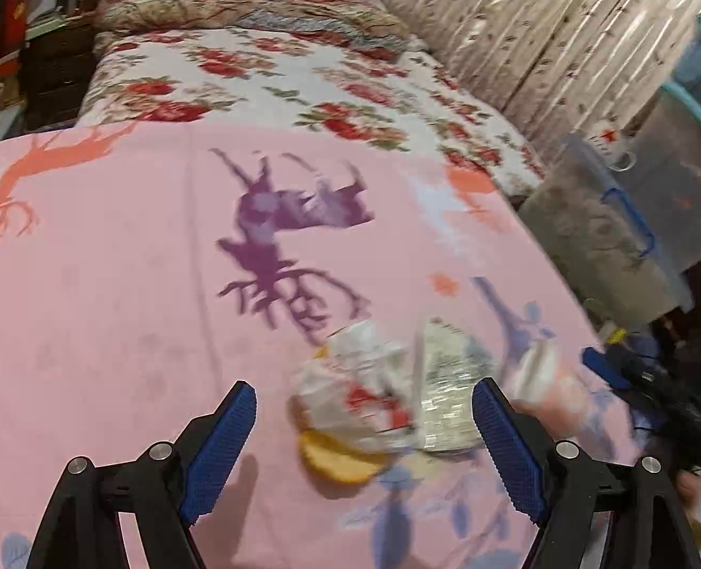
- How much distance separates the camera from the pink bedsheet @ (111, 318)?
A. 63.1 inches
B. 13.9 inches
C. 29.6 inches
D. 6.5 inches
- D
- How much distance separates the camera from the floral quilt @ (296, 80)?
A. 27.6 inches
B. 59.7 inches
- A
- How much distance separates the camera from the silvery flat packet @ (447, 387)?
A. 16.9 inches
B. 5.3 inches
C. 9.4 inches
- C
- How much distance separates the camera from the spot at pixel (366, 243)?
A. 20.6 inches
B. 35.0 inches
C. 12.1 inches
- C
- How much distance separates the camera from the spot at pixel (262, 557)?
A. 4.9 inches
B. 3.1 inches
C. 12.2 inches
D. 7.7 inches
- A
